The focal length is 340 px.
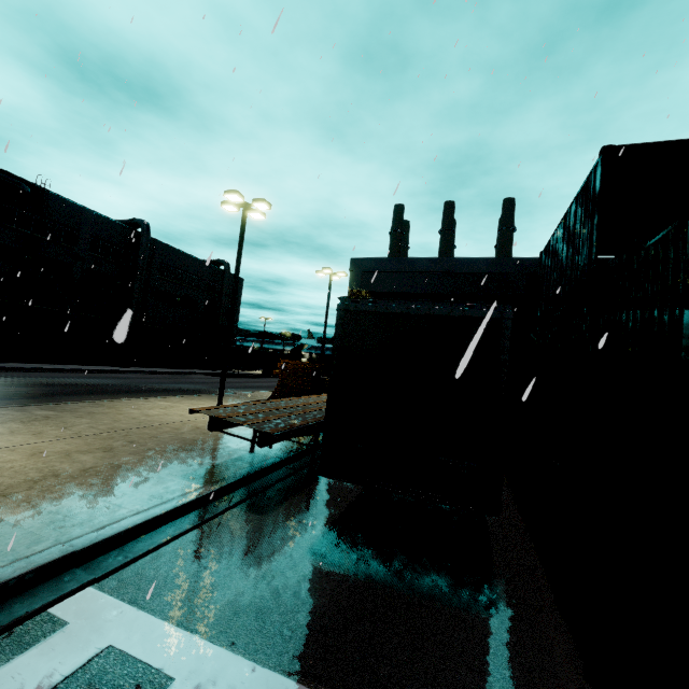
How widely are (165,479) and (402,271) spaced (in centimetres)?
2110

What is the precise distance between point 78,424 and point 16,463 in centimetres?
390

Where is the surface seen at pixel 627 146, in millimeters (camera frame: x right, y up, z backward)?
(5806, 4059, -7078)

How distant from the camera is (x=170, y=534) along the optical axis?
5387mm

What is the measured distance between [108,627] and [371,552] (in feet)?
11.8

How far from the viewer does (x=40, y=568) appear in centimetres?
399

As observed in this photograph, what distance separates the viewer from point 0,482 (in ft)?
20.0

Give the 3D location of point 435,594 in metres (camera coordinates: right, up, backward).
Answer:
(1.25, -3.44, -4.73)

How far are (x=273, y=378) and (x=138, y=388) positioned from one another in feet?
94.1

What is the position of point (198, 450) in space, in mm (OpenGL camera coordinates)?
(-3973, -2888, -9383)

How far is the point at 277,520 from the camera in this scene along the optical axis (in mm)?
6398

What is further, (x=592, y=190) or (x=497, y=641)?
(x=592, y=190)

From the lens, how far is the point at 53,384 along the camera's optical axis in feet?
66.4

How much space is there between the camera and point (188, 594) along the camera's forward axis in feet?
13.8

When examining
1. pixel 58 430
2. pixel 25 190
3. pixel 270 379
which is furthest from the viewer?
pixel 270 379

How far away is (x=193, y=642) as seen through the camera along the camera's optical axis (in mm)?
3518

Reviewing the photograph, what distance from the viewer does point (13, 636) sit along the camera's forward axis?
11.0 feet

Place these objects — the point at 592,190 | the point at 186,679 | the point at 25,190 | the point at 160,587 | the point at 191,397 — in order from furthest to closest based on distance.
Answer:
1. the point at 25,190
2. the point at 191,397
3. the point at 592,190
4. the point at 160,587
5. the point at 186,679

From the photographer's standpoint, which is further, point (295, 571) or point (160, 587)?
point (295, 571)

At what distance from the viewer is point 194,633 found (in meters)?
3.62

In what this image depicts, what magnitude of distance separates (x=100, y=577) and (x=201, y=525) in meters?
1.75

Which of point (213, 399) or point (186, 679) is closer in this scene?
point (186, 679)

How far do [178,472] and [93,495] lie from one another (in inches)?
69.2
